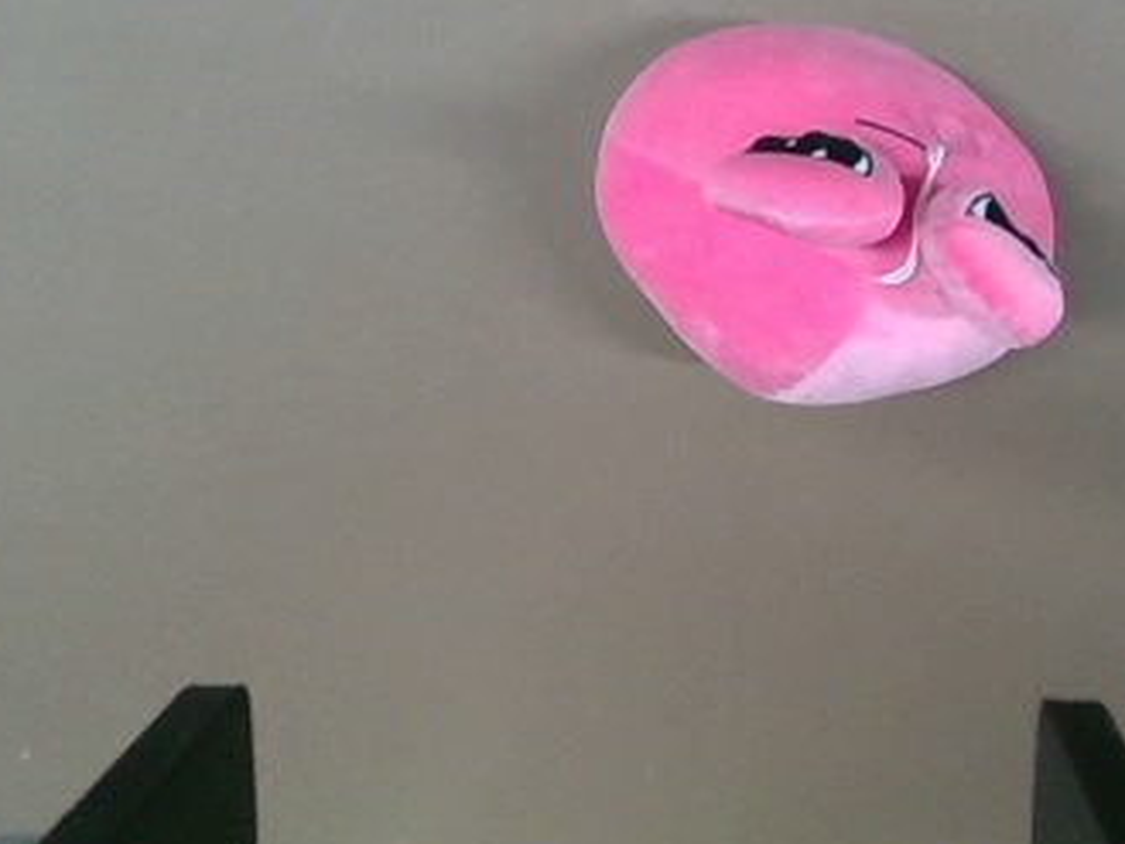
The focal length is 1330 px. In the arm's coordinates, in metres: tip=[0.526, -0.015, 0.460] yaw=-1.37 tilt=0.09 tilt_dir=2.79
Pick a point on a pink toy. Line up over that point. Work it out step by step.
Pink toy: pixel (822, 206)
Spot straight below the gripper: (742, 300)
Offset right in the image ≈ 0.028 m
Offset up in the image ≈ 0.042 m
Image right, in the arm's axes = (cos(yaw), sin(yaw)) = (cos(-1.37), sin(-1.37)) = (0.199, -0.980)
Image up, in the arm's axes = (-sin(yaw), cos(yaw)) = (0.980, 0.199)
Move = offset right · image right + offset up · image up = 0.028 · (0.199, -0.980) + 0.042 · (0.980, 0.199) = (0.047, -0.019) m
New position = tip + move = (0.526, -0.015) + (0.047, -0.019) = (0.573, -0.034) m
Distance to move = √(0.047² + (-0.019)²) = 0.051 m
Lined up before the move (within 0.02 m)? 0.051 ≥ 0.02, so no
